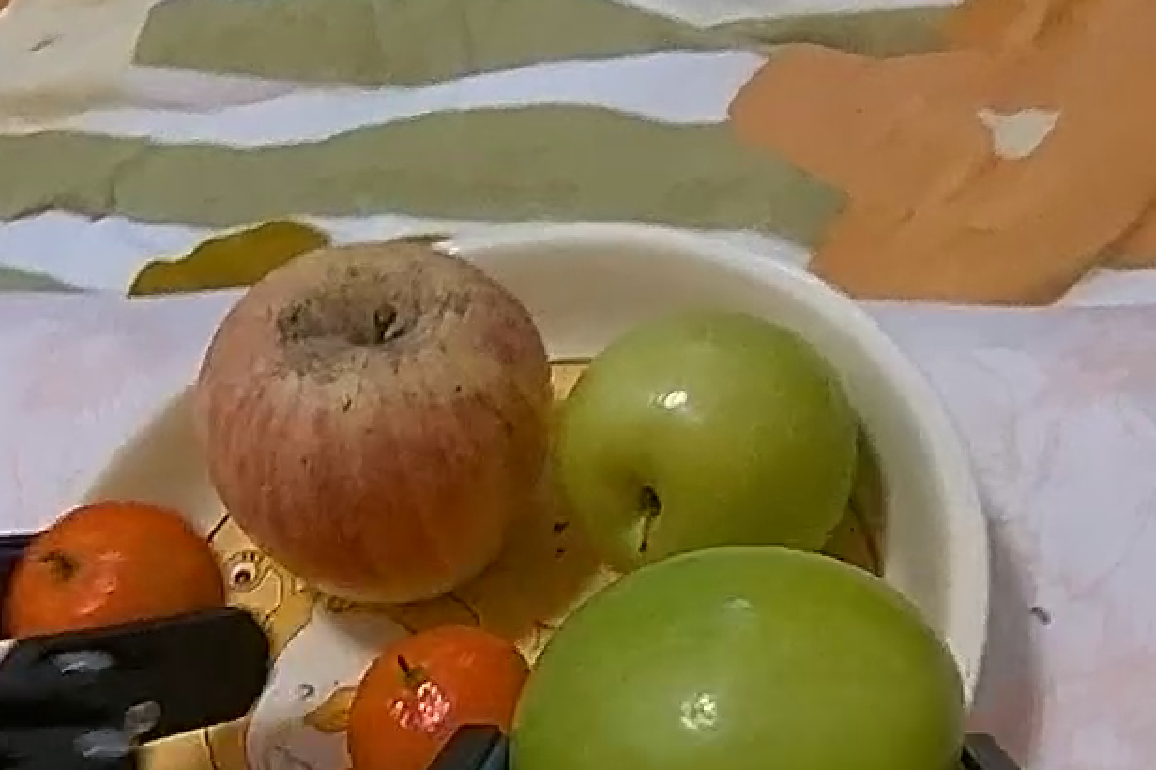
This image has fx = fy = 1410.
- Tell me the width of the reddish apple at <376, 387> in the real world.
- 2.6 in
- So how far away from us is the cream plate in this picture?
- It's about 10.5 in away.
- Figure out whether the orange tomato at <449, 677> or the large green apple at <730, 752> is nearer the camera.
- The large green apple is nearer the lens.
